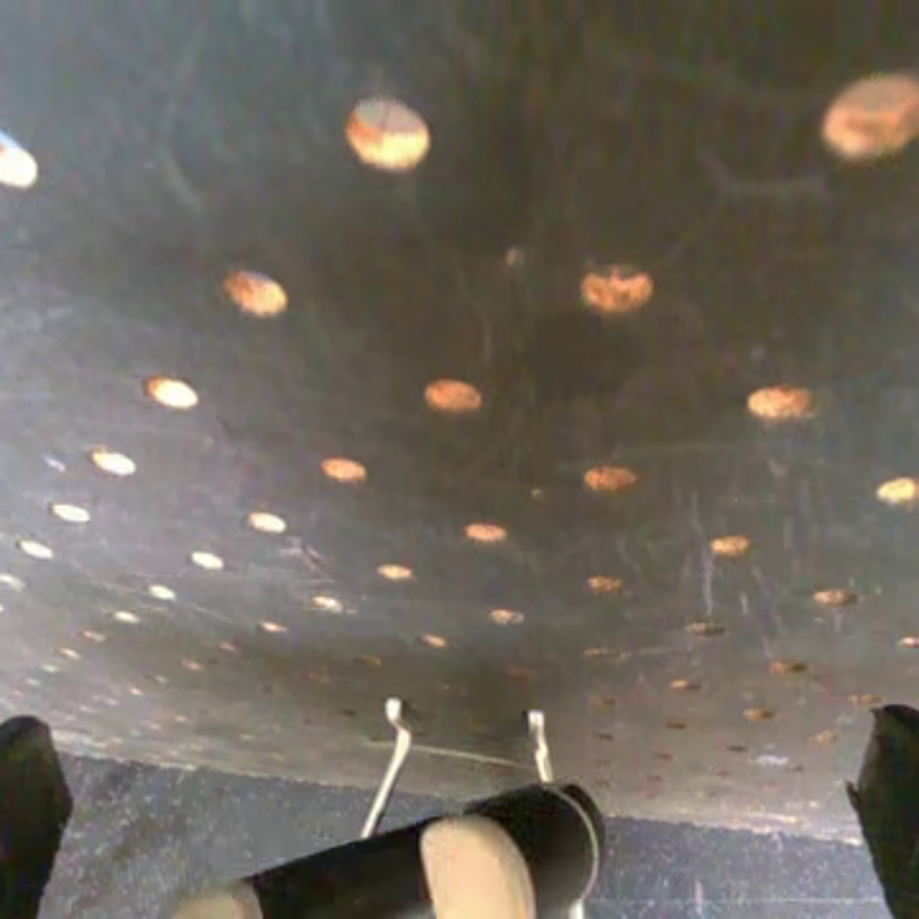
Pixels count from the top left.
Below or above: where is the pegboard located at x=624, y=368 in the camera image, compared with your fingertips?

In the camera image, the pegboard located at x=624, y=368 is above the fingertips.

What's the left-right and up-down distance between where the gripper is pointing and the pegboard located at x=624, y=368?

Go 1.5 centimetres to the right and 5.2 centimetres up.

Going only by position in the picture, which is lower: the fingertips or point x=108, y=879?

In the picture, point x=108, y=879 appears lower than the fingertips.

